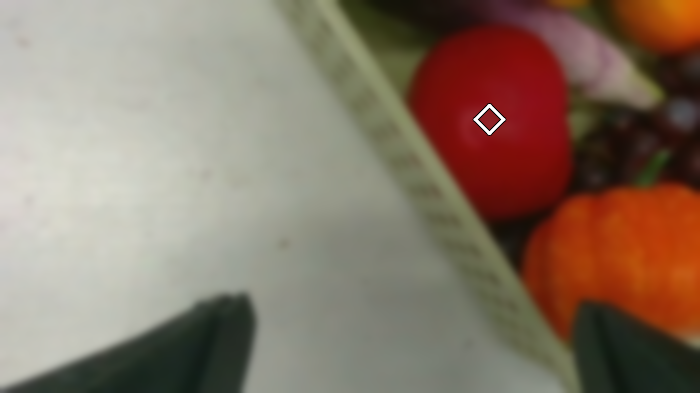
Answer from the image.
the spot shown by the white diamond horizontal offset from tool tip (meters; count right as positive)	0.028
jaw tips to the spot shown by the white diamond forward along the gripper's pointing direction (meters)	0.090
